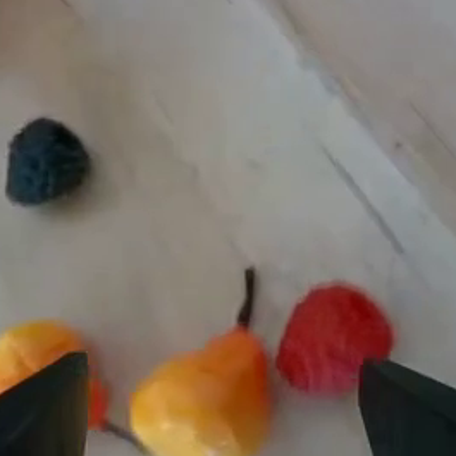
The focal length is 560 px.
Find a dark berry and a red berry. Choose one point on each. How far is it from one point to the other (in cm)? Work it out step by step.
Dark berry: at (43, 160), depth ≈ 15.4 cm
Red berry: at (332, 334), depth ≈ 11.9 cm
Offset in the image plane ≈ 8.3 cm
Depth offset = 15.4 - 11.9 = 3.5 cm
Total distance = √(offset in the image plane² + depth offset²) = √(8.3² + 3.5²) = 9.0 cm
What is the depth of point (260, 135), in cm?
15.2
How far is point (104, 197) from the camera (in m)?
0.166
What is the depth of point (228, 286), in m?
0.148
